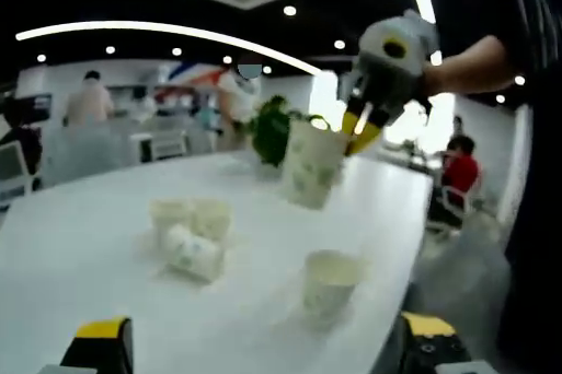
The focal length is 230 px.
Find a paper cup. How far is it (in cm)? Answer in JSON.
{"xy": [313, 151], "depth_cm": 21.8}
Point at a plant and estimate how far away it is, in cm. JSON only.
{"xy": [270, 129], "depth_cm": 81.3}
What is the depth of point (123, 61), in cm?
353.2
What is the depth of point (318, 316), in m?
0.267
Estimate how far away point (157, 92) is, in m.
4.311
